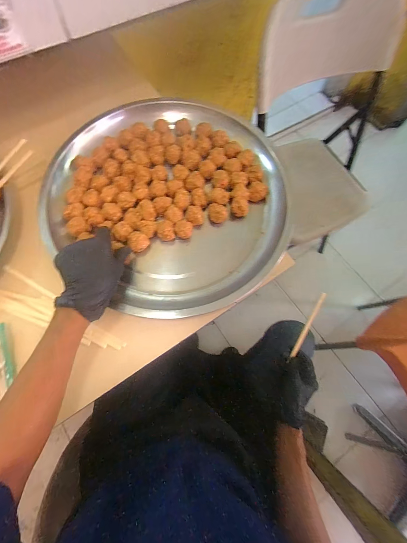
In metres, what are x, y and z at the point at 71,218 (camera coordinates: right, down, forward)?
(-0.257, -0.103, 0.429)

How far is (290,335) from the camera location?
0.631m

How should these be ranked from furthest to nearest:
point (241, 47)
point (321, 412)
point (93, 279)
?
point (321, 412), point (241, 47), point (93, 279)

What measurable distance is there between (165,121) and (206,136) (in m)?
0.107

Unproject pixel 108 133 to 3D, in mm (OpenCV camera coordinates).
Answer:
(-207, -298, 490)

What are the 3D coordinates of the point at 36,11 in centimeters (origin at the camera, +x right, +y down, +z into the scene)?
(-26.7, -41.3, 36.2)

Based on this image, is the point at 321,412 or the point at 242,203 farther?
the point at 321,412

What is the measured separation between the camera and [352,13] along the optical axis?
24.82 inches

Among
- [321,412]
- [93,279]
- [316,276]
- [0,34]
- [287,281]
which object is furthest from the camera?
[287,281]

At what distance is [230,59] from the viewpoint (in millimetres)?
894

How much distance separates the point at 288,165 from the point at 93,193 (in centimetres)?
108.3

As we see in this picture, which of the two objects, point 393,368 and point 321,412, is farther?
point 321,412

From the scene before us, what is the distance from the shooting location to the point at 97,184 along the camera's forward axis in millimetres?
454

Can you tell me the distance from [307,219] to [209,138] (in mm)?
776

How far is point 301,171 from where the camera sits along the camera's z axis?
3.698ft

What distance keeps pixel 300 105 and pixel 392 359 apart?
1686mm

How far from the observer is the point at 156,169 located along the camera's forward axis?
0.473m

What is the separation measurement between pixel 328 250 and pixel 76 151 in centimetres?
124.2

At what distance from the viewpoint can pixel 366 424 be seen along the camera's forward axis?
3.010 feet

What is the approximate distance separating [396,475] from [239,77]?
5.385 ft

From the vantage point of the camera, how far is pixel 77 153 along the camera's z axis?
1.522ft

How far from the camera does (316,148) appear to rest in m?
1.041

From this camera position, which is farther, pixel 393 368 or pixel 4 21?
pixel 393 368
